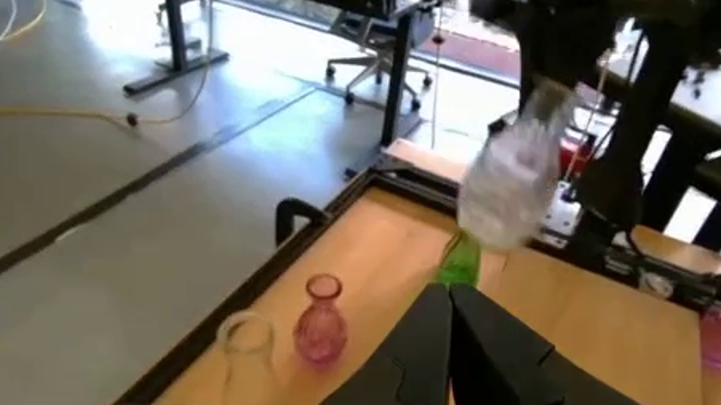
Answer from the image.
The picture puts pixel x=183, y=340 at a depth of 0.58 m.
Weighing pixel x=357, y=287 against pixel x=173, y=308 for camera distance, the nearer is pixel x=357, y=287.
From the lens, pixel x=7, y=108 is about 2.62 m away.
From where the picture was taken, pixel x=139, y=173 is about 2.30 m away.
